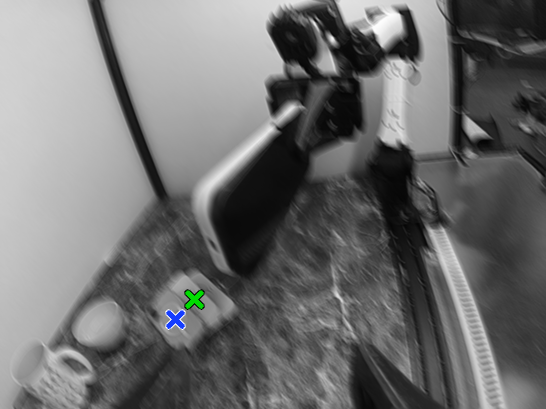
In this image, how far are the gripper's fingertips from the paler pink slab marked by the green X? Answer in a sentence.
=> The paler pink slab marked by the green X is located 448 mm from the end effector's fingertips.
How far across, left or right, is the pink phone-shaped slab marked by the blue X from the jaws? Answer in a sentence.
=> The off-center distance of the pink phone-shaped slab marked by the blue X from the gripper centerline is 165 mm left.
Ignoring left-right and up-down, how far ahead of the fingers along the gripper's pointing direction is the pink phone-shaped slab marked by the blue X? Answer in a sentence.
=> In the pointing direction, the distance still to close between the jaws and the pink phone-shaped slab marked by the blue X is 289 mm.
